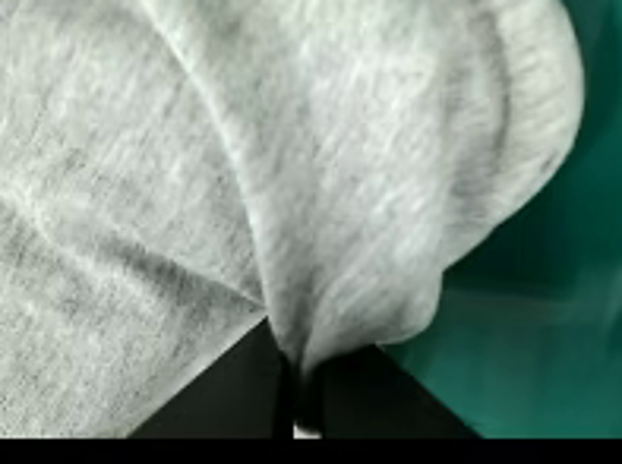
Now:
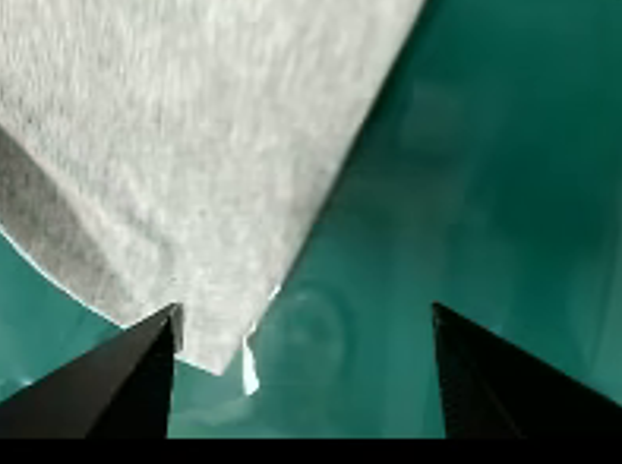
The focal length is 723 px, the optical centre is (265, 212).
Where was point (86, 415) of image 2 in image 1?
on the gripper
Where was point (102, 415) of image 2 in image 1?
on the gripper
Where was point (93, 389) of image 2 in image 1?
on the gripper
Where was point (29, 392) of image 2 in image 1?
on the gripper
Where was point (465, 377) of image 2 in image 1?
on the gripper
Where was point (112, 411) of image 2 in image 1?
on the gripper
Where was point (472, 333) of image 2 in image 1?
on the gripper
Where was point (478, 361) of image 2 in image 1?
on the gripper
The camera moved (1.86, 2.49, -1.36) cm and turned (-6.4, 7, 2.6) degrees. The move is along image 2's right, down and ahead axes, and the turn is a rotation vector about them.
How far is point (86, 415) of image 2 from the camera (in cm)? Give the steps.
Match in image 1: it moves with the camera, so can't triangulate
Depth ≈ 11.5 cm
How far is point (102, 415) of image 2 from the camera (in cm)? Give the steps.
Match in image 1: it moves with the camera, so can't triangulate
Depth ≈ 12.1 cm
